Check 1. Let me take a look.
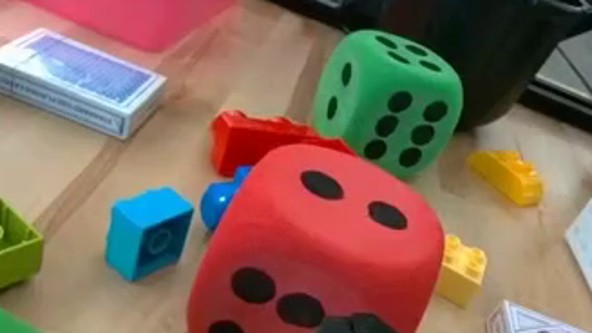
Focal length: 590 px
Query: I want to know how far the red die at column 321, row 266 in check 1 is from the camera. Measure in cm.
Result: about 19.2 centimeters
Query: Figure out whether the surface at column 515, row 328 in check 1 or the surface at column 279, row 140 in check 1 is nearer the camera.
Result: the surface at column 515, row 328 in check 1
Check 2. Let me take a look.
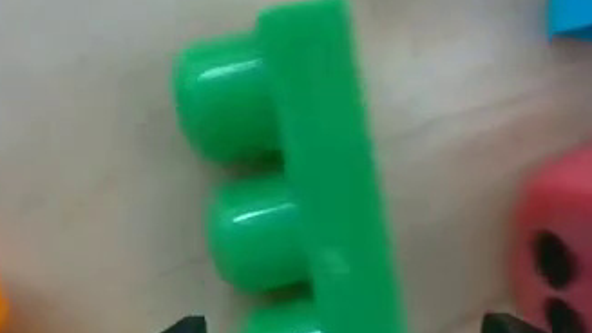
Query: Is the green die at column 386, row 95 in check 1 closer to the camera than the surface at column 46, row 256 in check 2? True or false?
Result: false
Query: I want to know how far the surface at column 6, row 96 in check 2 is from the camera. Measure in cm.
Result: about 13.6 centimeters
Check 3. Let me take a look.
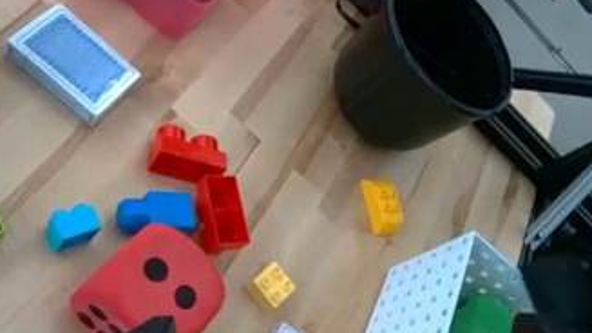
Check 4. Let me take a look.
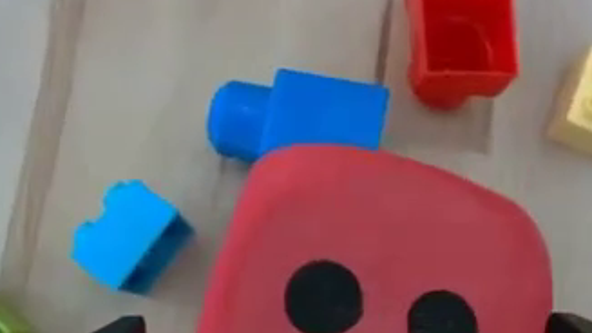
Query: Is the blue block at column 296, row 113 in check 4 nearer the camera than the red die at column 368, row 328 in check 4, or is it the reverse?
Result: the red die
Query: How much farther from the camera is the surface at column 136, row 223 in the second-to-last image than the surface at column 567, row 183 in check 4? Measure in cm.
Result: 24.7 centimeters
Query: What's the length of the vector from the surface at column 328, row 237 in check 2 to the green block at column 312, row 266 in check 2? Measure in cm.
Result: about 0.7 centimeters
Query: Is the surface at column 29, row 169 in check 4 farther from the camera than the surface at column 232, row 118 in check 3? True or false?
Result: false
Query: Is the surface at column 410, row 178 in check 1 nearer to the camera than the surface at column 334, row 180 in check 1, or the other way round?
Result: the surface at column 334, row 180 in check 1
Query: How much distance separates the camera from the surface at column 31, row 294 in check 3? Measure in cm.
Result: about 42.2 centimeters
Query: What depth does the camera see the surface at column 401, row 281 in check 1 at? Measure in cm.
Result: about 19.6 centimeters
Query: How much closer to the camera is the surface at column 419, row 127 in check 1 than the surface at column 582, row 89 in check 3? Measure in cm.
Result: 32.8 centimeters
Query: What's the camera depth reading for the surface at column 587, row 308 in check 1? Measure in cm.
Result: about 37.2 centimeters
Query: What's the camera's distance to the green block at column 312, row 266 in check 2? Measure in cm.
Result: about 12.3 centimeters
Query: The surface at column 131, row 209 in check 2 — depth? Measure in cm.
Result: about 14.4 centimeters
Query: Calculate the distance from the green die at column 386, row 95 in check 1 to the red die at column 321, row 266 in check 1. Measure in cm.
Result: about 21.9 centimeters
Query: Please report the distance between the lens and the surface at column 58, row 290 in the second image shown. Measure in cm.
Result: about 14.1 centimeters
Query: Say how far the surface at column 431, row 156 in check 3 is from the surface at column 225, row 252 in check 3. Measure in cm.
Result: about 33.5 centimeters
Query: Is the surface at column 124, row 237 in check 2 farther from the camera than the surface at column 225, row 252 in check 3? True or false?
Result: false
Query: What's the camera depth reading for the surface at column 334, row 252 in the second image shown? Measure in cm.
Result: about 12.3 centimeters
